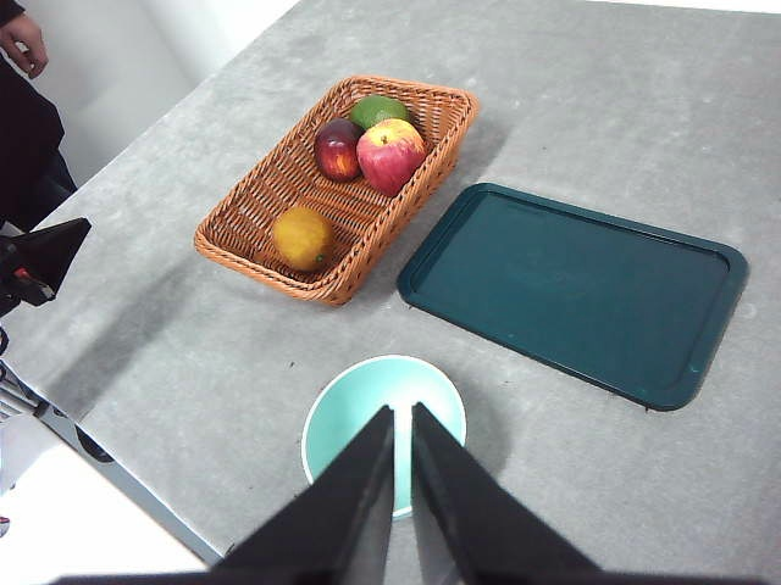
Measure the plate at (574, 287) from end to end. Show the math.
Actual size ≈ 27.2 cm
Endpoints: (439, 220), (720, 341)
Size in the image = √((720 − 439)² + (341 − 220)²) = 306 px
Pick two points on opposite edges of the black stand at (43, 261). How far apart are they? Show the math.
Actual size ≈ 6.0 cm
Endpoints: (36, 231), (52, 300)
Size in the image = √((52 − 36)² + (300 − 231)²) = 71 px
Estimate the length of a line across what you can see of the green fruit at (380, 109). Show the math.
Actual size ≈ 6.5 cm
Endpoints: (349, 116), (404, 105)
Size in the image = √((404 − 349)² + (116 − 105)²) = 56 px
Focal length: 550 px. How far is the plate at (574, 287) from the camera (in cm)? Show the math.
Distance from the camera = focal length × actual size / size in the image = 550 × 27.2 / 306 = 48.9 cm
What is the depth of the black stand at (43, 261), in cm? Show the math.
Distance from the camera = focal length × actual size / size in the image = 550 × 6.0 / 71 = 46.5 cm
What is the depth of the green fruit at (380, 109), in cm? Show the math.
Distance from the camera = focal length × actual size / size in the image = 550 × 6.5 / 56 = 63.8 cm
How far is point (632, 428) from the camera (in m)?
0.40
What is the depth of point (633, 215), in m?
0.52
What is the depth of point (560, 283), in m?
0.49
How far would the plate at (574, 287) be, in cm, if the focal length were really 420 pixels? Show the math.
Distance from the camera = focal length × actual size / size in the image = 420 × 27.2 / 306 = 37.3 cm
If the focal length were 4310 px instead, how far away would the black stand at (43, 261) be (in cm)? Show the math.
Distance from the camera = focal length × actual size / size in the image = 4310 × 6.0 / 71 = 364.2 cm
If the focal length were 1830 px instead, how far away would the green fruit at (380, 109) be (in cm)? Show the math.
Distance from the camera = focal length × actual size / size in the image = 1830 × 6.5 / 56 = 212.4 cm
